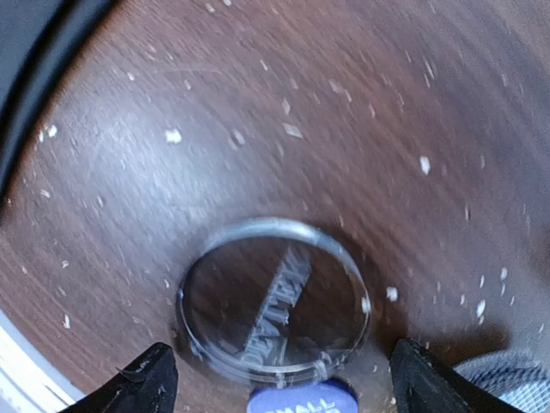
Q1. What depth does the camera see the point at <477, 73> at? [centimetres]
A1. Around 7 cm.

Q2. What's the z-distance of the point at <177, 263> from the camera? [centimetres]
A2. Around 9 cm.

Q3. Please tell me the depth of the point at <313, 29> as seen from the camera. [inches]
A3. Around 3 in.

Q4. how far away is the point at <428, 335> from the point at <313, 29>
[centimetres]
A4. Around 11 cm.

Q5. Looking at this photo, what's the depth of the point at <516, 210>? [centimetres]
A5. Around 8 cm.

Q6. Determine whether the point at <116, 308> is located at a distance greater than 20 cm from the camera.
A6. No.

